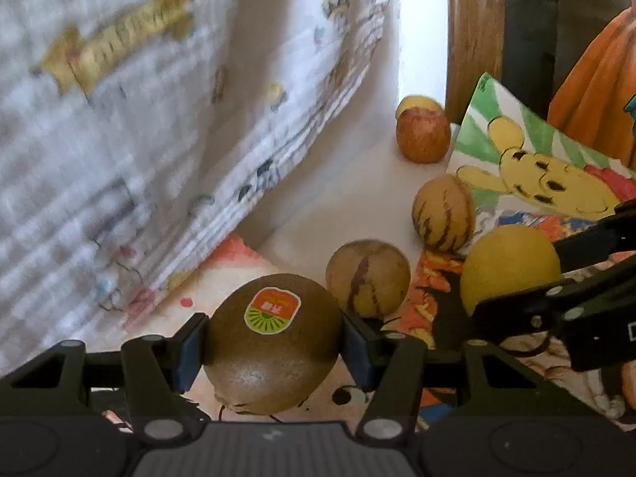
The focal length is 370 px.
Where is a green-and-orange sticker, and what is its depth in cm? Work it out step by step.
Location: (271, 311)
Edge pixels: (251, 300), (291, 322)
Apparent size = sqrt((291 - 251)^2 + (322 - 300)^2) = 46 px
Physical size ≈ 1.7 cm
Distance = focal length * physical size / apparent size = 370 * 1.7 / 46 = 13.7 cm
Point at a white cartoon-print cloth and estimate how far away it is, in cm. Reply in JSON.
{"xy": [98, 68], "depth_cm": 10.8}
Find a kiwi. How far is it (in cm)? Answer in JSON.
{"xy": [274, 336], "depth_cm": 12.3}
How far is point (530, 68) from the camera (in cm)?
51.0
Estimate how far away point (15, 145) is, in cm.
9.3
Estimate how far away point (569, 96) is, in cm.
48.6
